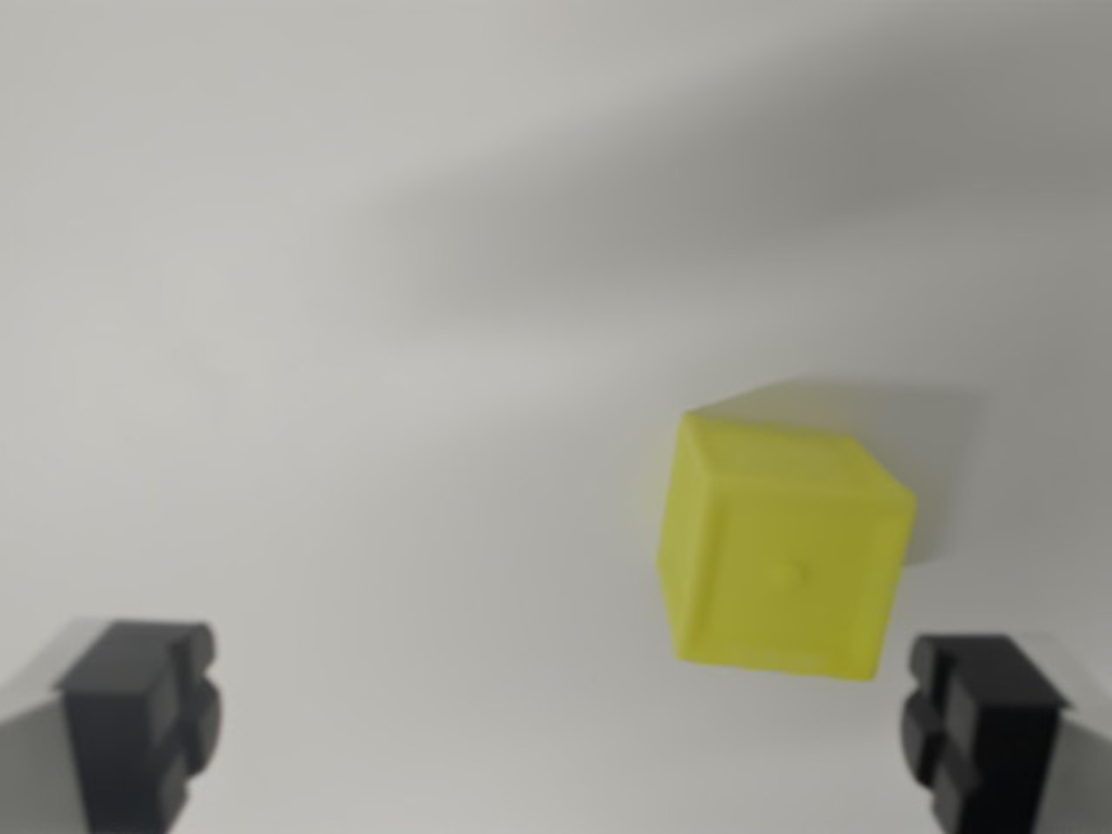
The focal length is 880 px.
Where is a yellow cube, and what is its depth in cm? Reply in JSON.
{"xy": [789, 522], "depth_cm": 22.1}
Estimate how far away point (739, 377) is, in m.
0.27
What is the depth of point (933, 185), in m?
0.25
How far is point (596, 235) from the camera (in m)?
0.25
